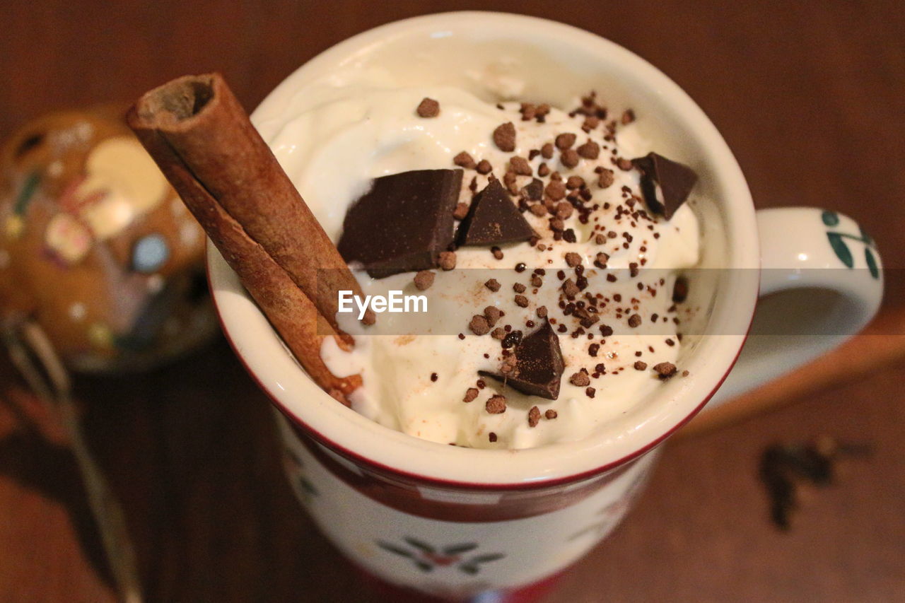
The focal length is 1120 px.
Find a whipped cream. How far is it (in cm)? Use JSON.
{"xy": [449, 358], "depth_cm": 18.0}
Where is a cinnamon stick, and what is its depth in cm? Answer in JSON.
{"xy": [249, 213], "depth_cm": 16.2}
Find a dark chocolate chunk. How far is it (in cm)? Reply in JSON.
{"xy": [401, 222], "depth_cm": 18.3}
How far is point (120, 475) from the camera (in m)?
0.26
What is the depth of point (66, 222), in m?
0.25
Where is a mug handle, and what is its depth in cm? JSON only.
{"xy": [807, 293], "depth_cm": 20.5}
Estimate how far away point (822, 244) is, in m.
0.19
